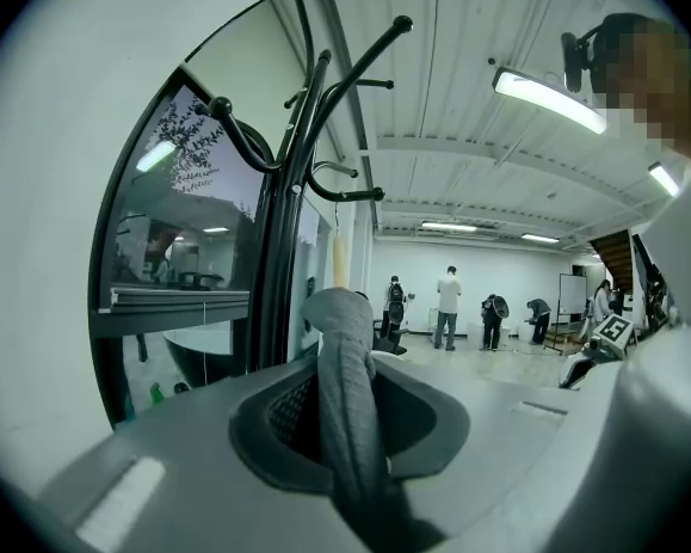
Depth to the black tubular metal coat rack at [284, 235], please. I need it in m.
0.194 meters
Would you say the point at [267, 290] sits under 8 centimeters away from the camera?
no
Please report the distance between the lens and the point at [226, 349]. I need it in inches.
30.1 inches
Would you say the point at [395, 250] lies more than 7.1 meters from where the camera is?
no
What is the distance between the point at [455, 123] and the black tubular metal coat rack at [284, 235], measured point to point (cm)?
211.6 centimeters
